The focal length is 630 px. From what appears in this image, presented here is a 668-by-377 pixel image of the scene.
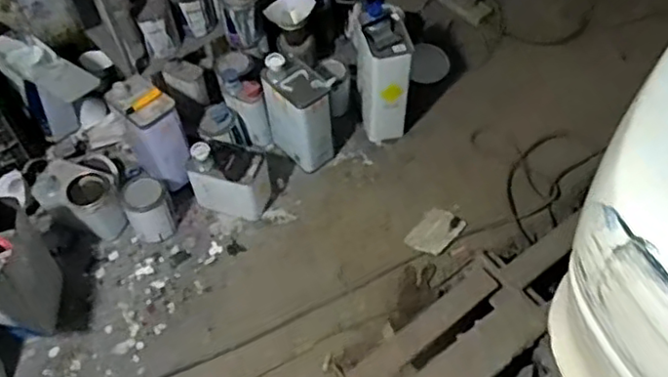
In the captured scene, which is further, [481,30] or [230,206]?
[481,30]

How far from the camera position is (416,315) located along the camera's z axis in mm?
1465

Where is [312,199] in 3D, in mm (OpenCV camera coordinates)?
(-57, 31, 1684)

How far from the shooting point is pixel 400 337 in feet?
4.688

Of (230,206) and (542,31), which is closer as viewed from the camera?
(230,206)

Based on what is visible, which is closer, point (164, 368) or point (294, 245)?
point (164, 368)

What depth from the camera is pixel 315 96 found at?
60.87 inches

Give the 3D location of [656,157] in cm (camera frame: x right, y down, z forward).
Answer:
(38.5, -3.6, 74.4)

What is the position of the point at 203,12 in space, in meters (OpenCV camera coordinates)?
(-0.382, -0.514, 1.856)

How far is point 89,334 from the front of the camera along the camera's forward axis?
1457 mm

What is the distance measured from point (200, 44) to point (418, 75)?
27.01 inches

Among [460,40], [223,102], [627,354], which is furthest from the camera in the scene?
[460,40]

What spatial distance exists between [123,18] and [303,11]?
504 mm

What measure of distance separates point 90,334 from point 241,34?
900 millimetres

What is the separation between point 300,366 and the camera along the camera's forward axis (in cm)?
139.9

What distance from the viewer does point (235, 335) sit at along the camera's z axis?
1433 mm

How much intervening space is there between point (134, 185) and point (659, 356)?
1.228 metres

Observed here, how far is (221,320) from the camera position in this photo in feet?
4.780

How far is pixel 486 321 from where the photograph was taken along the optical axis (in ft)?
4.636

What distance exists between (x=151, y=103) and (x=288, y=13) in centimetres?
48.2

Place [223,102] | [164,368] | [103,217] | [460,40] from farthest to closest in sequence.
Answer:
[460,40]
[223,102]
[103,217]
[164,368]

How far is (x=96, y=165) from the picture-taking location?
5.544 feet

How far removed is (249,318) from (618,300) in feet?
2.998
